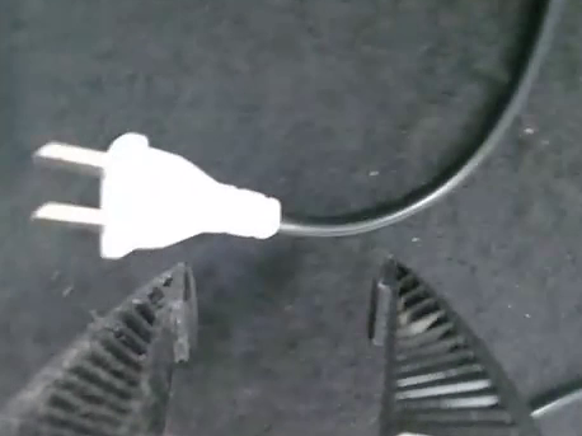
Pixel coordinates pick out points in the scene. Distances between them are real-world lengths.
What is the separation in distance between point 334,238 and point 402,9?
0.06m

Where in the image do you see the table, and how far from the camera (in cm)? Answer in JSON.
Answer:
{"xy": [356, 26], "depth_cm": 12.2}

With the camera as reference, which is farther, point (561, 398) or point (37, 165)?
point (561, 398)

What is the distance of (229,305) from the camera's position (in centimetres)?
14.7

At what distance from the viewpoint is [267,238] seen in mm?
141

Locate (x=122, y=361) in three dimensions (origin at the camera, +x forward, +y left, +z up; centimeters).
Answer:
(9.6, 2.8, -2.4)

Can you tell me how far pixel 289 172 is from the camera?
0.440ft

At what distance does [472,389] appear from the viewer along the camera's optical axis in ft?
0.30

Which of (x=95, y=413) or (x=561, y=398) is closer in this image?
(x=95, y=413)

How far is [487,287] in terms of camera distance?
0.17m

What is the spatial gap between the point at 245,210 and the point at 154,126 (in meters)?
0.03

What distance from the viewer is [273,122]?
5.03 inches

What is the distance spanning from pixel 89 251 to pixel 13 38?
0.05 m

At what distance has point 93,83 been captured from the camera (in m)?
0.11

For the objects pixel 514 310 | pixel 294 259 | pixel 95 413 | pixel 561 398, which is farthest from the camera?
pixel 561 398

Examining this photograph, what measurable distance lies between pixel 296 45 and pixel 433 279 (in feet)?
0.25

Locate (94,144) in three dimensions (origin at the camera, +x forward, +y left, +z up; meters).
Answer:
(0.119, 0.041, 0.016)

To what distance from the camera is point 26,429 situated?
81 mm
